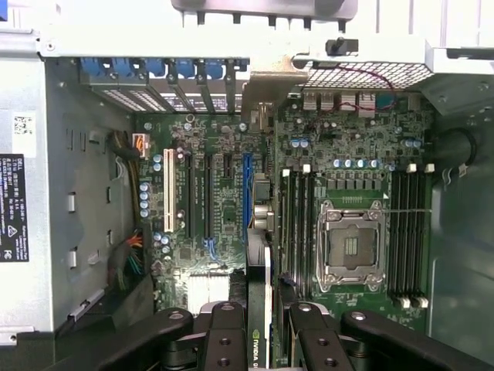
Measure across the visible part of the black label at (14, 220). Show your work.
Physical size ≈ 6.3 cm
Edges: (14, 154), (14, 261)
Size in pixels = 261 - 154 = 107 px
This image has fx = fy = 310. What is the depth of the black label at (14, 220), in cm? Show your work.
Depth = focal length · physical size / size in pixels = 310 · 6.3 / 107 = 18.3 cm
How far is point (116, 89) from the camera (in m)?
0.223
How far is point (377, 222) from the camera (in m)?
0.332
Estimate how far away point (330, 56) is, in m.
0.177
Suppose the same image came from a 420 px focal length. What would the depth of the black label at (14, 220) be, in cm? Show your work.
Depth = focal length · physical size / size in pixels = 420 · 6.3 / 107 = 24.7 cm
